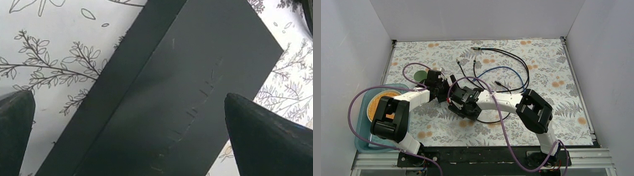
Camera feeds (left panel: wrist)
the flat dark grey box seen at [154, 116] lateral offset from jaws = right by 1.3 cm
